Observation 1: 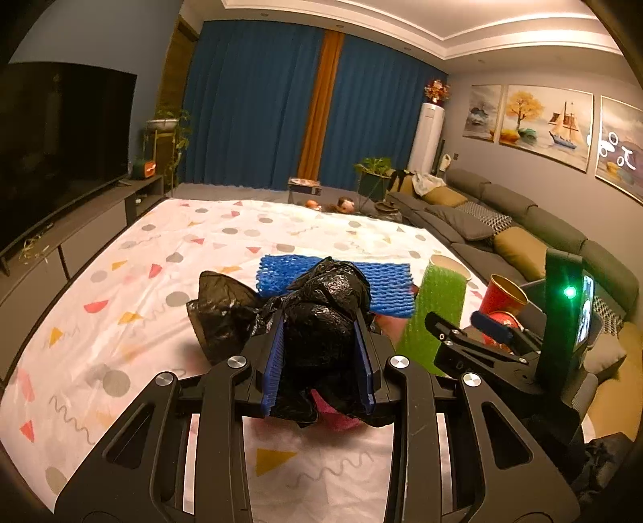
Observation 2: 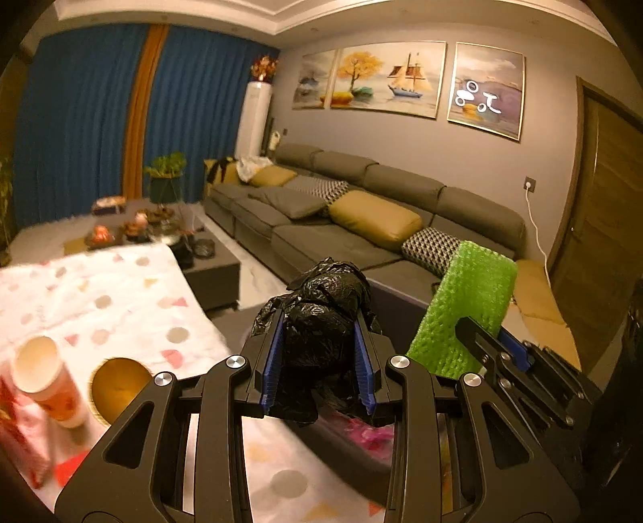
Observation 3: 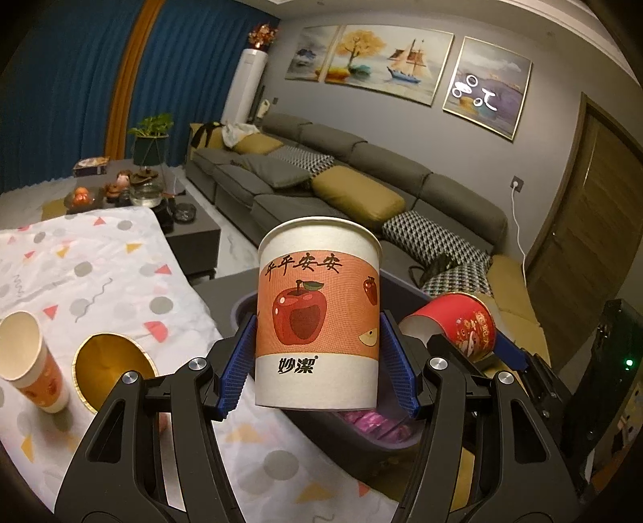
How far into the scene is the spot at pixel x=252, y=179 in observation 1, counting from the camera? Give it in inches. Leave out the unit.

120.7

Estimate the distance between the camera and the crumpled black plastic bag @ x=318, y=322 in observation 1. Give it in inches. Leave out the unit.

3.9

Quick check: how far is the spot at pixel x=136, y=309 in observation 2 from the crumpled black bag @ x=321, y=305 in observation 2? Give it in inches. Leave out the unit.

13.0

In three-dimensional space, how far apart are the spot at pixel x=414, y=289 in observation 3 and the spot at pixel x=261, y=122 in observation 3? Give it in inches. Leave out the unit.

111.7

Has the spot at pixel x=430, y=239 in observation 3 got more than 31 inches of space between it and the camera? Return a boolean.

true

